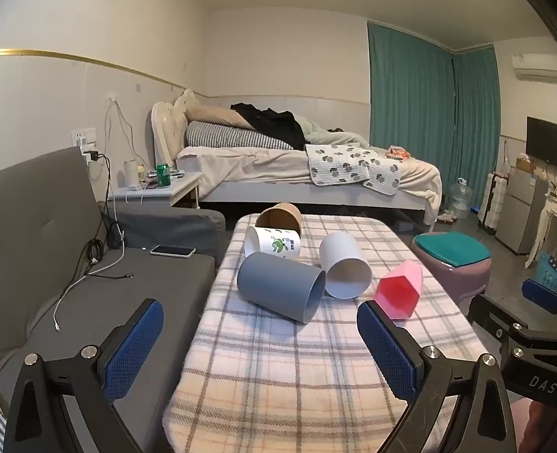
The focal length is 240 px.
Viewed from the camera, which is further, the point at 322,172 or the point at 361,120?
the point at 361,120

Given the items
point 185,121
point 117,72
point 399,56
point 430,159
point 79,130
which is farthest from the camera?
point 430,159

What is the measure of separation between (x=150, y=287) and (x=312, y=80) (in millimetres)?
2955

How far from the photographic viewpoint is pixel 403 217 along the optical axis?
1972mm

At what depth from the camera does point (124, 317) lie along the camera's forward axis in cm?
49.5

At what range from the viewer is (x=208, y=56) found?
7.881ft

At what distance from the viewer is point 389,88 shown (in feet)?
8.61

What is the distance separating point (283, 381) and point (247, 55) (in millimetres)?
3244

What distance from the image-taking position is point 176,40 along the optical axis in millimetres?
1512

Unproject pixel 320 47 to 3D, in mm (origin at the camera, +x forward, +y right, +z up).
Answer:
(2419, 597, 2319)

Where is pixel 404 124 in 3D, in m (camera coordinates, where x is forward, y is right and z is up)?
(2.816, 1.798, 1.442)

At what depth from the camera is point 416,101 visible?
2.67 meters

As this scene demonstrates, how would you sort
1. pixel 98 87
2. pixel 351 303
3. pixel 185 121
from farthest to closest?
pixel 185 121
pixel 98 87
pixel 351 303

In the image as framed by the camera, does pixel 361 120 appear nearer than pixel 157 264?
No

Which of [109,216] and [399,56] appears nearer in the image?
[109,216]

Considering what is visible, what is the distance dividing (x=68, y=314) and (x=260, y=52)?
3.18 meters

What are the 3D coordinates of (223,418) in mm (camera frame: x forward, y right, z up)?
(159, -46, -173)

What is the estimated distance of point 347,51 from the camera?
96.07 inches

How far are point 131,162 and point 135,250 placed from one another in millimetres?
546

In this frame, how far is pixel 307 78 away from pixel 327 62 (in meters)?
0.38

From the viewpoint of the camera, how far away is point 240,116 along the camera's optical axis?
168.5 cm

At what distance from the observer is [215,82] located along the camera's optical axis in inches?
100.58

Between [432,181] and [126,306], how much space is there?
197.8cm
